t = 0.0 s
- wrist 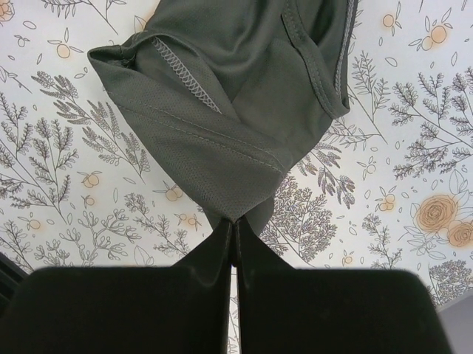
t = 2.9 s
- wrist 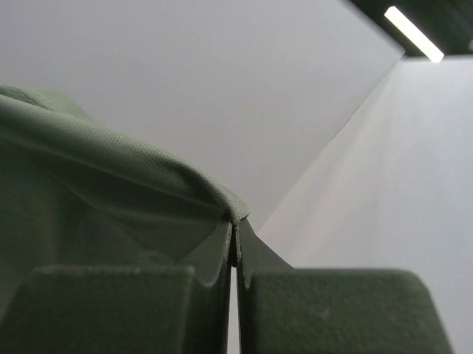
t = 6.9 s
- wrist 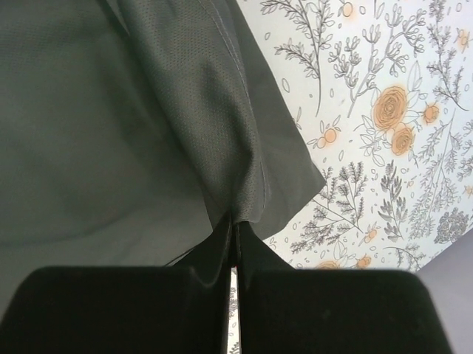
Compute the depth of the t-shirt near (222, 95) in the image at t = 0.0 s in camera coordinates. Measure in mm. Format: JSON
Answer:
{"estimate_mm": 194}
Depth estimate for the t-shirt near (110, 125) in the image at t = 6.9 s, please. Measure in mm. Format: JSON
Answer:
{"estimate_mm": 179}
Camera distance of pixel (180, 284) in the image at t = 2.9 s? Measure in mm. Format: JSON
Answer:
{"estimate_mm": 34}
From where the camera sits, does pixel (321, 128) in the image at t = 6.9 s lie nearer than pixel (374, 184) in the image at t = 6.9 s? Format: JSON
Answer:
{"estimate": true}
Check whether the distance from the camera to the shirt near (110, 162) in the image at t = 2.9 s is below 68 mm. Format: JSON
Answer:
{"estimate": false}
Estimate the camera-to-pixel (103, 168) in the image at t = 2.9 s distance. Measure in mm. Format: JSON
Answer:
{"estimate_mm": 136}
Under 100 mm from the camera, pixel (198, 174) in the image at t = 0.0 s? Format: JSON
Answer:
{"estimate": false}
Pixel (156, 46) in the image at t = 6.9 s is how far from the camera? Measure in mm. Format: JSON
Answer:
{"estimate_mm": 152}
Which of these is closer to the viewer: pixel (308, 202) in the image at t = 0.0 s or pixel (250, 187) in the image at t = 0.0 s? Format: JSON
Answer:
{"estimate": "pixel (250, 187) in the image at t = 0.0 s"}
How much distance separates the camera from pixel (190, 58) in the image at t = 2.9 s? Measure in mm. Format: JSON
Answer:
{"estimate_mm": 679}
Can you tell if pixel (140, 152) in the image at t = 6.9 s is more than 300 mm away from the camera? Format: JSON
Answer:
{"estimate": false}
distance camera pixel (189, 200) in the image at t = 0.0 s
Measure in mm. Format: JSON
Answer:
{"estimate_mm": 254}
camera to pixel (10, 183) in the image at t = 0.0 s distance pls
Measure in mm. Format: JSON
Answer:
{"estimate_mm": 238}
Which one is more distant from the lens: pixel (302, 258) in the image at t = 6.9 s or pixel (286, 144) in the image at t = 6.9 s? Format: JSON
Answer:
{"estimate": "pixel (302, 258) in the image at t = 6.9 s"}
